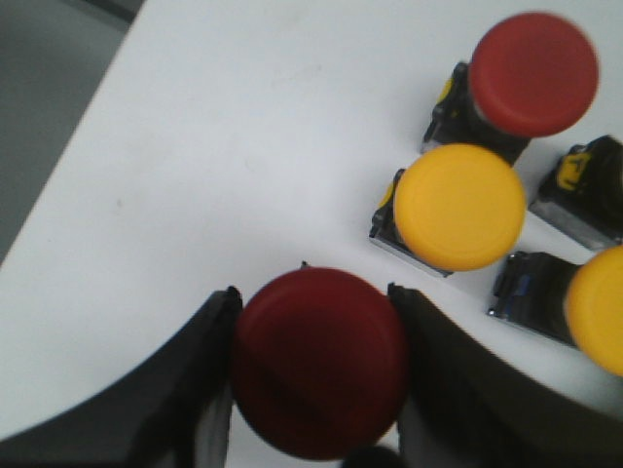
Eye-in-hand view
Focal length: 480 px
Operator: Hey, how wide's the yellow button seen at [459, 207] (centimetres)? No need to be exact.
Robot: 4 cm
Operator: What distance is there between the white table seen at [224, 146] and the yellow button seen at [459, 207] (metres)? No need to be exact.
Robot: 0.12 m
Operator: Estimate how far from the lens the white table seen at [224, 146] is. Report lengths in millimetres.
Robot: 226 mm
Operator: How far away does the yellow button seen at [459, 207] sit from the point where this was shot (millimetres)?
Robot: 142 mm
